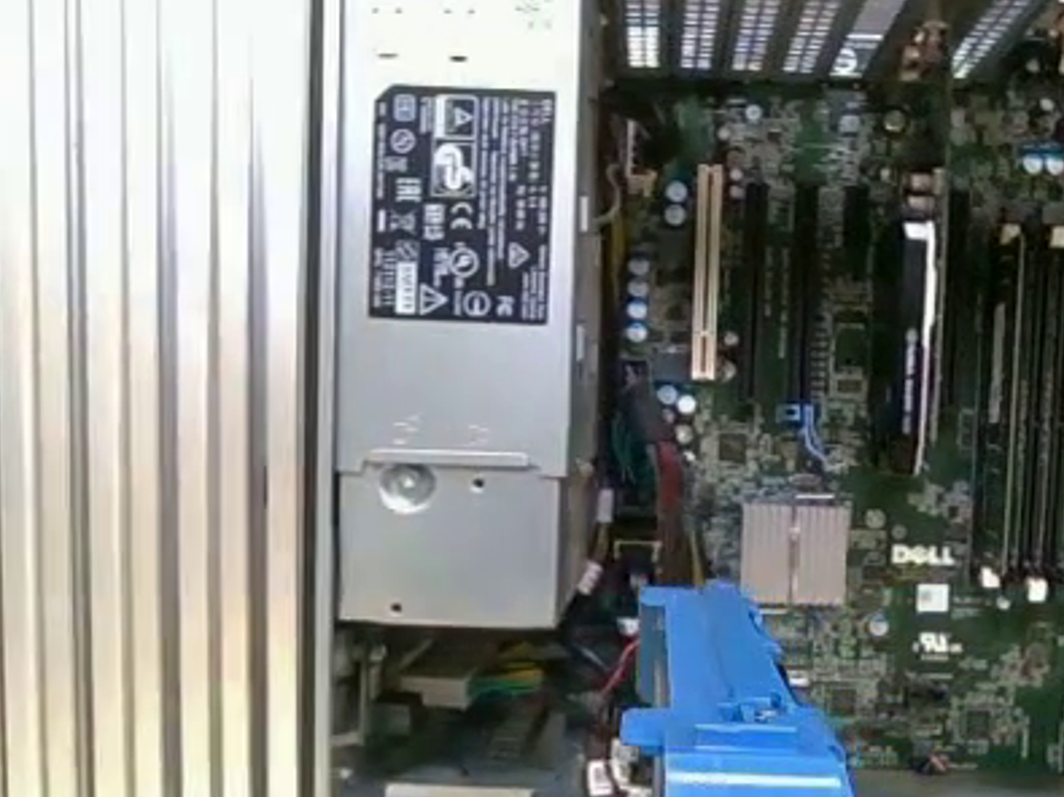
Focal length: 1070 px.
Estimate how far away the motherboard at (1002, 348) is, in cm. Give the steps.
Physical size ~ 29.5 cm
Edges: (991, 767), (1010, 70)
Apparent size = sqrt((1010 - 991)**2 + (767 - 70)**2) = 697 px
Distance from the camera = focal length * physical size / apparent size = 1070 * 29.5 / 697 = 45.3 cm
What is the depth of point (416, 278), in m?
0.30
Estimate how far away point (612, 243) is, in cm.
43.7
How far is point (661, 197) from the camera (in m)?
0.44
